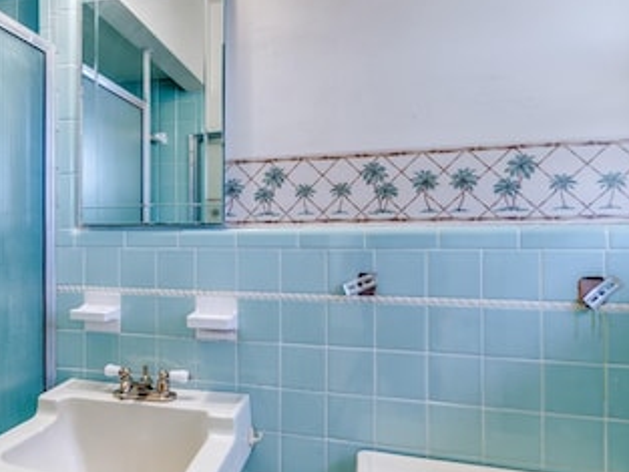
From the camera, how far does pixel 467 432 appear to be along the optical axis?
1200 millimetres

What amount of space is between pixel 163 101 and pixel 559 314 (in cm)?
107

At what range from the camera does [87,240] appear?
128cm

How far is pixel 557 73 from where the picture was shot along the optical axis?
124 cm

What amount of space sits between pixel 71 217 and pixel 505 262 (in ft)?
3.65

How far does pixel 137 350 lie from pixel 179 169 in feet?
1.67

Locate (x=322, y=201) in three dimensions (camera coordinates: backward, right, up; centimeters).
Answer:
(-128, 0, 9)

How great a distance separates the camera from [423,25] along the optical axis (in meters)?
1.26

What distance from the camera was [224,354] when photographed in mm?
1239

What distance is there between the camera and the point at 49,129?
50.7 inches

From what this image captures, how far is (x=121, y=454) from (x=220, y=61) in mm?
1051

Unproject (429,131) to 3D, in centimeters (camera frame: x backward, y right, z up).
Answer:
(-126, 24, 25)

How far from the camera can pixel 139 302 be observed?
1.26 meters

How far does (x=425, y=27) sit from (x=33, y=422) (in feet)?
4.41

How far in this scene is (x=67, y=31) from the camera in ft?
4.29

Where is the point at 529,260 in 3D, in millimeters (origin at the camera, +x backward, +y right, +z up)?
(-1197, 430, -53)

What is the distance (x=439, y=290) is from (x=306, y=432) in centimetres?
46

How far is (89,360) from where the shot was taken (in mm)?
1271
